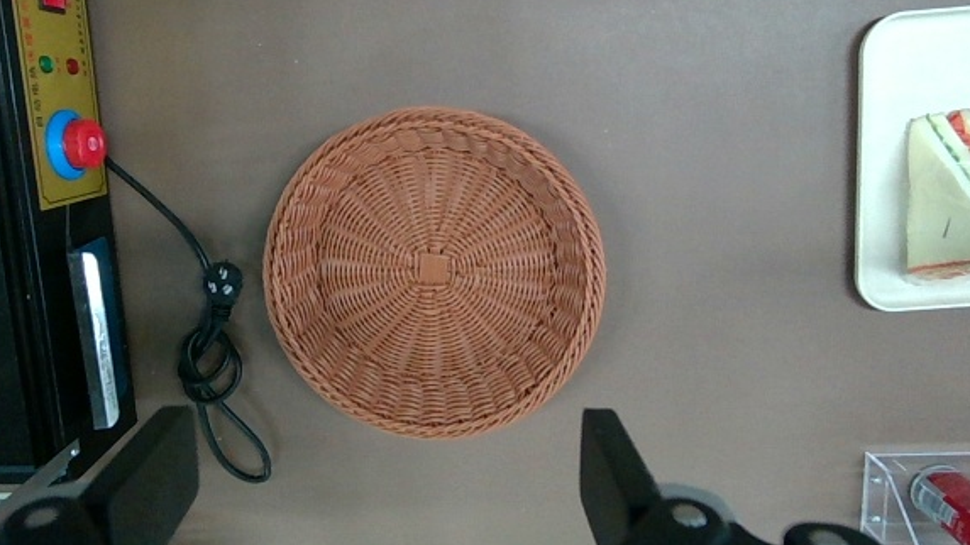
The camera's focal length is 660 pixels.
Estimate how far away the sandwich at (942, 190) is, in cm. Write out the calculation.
Actual span ≈ 14.7 cm
Opposite edges: (942, 112), (942, 278)
Apparent span = 278 - 112 = 166 px
Distance from the camera = focal length × actual span / apparent span = 660 × 14.7 / 166 = 58.4 cm
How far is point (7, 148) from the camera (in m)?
0.477
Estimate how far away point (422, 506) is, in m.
0.658
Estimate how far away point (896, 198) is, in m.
0.585
